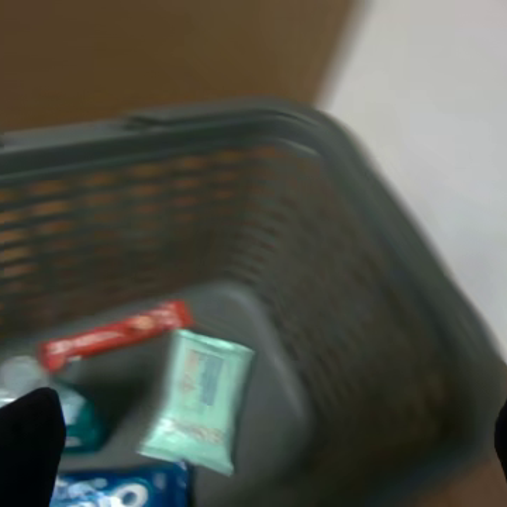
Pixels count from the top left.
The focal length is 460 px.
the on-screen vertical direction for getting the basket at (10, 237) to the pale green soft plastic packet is down
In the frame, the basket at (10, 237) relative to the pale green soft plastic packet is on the left.
